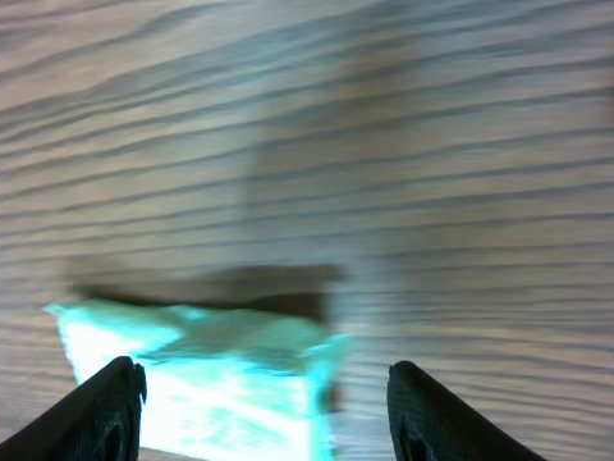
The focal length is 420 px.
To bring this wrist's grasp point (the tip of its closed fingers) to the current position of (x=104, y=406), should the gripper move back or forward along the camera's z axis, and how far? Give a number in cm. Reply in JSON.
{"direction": "back", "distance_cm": 2.6}

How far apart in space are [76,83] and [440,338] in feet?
0.550

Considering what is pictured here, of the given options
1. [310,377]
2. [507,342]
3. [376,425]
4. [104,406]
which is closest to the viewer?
[104,406]

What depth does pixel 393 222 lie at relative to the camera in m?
0.151

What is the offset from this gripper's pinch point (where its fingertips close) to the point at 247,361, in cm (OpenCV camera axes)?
(-1.3, 1.2, 5.1)

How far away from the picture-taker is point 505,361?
0.565 feet

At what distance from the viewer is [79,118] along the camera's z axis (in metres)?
0.145

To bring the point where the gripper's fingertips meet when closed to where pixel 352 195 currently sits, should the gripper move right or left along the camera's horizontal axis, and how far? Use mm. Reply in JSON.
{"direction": "right", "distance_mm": 24}

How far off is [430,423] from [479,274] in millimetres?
93

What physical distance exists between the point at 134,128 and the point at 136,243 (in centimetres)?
4.8

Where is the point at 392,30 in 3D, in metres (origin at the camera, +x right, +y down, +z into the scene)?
(0.025, -0.060, 0.126)

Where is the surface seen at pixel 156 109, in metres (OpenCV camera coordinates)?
(-0.053, -0.042, 0.141)

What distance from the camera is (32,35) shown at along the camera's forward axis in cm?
13.4

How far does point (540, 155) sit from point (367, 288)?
2.90 inches

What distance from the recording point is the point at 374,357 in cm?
17.8

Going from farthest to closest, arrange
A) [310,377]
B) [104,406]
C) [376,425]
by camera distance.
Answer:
1. [376,425]
2. [310,377]
3. [104,406]

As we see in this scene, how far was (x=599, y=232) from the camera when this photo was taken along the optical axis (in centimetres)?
14.7

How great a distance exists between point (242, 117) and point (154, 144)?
35 mm

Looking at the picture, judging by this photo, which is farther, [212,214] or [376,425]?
[376,425]

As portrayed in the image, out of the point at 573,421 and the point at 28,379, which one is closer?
the point at 573,421

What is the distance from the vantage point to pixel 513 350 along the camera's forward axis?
17.0 centimetres

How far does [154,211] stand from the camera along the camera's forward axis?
0.158 meters

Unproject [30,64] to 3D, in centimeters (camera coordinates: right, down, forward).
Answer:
(-9.8, -5.9, 13.8)

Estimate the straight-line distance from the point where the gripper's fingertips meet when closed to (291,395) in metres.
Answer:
0.055

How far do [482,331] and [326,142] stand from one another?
9.6cm

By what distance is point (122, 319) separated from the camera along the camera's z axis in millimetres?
165
